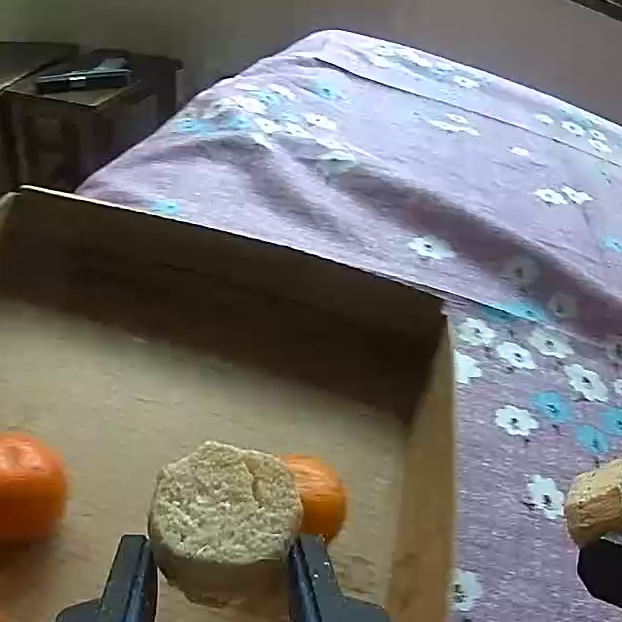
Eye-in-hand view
(1) Width across the pale round chunk located at (x=226, y=510), please. Answer in inches.
Solution: 1.0 inches.
(2) Please identify which of the pale round chunk located at (x=226, y=510) and the orange located at (x=15, y=478) is nearest the camera.
Solution: The pale round chunk.
(3) depth of the cardboard box
Answer in inches.
Solution: 10.2 inches.
